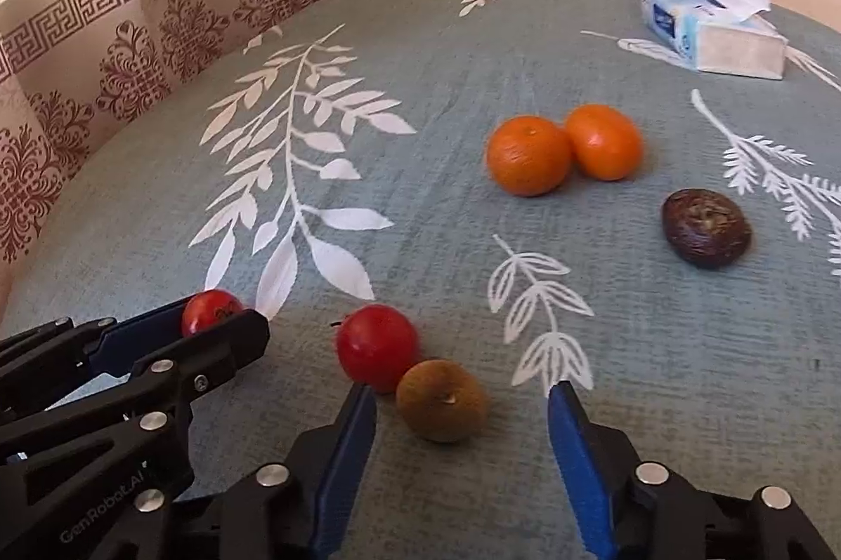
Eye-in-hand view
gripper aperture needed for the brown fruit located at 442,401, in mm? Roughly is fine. Best guess: 28 mm.
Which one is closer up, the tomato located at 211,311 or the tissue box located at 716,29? The tomato, by the look of it.
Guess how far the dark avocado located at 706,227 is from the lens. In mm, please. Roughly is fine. Roughly 151 mm from the viewpoint.
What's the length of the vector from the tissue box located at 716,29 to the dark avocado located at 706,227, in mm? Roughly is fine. Close to 211 mm.
